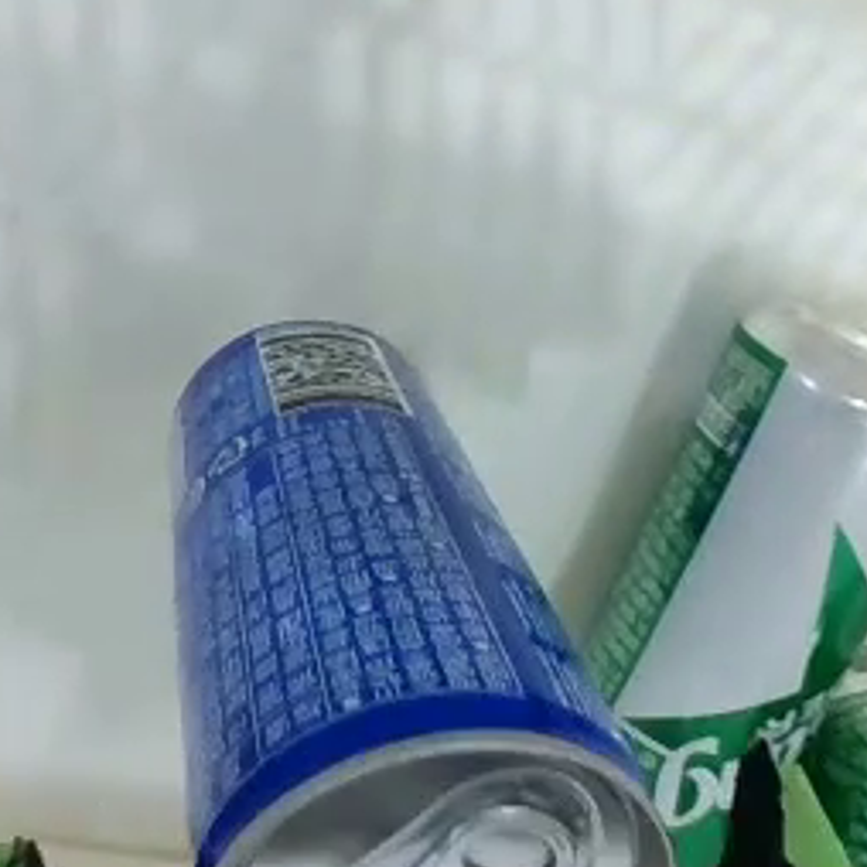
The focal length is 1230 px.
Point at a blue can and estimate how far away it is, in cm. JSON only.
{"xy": [387, 684], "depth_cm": 12.3}
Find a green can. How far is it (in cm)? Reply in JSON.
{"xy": [773, 581], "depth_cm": 21.0}
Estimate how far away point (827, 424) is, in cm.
19.9
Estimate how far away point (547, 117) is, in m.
0.21
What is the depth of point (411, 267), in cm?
22.5
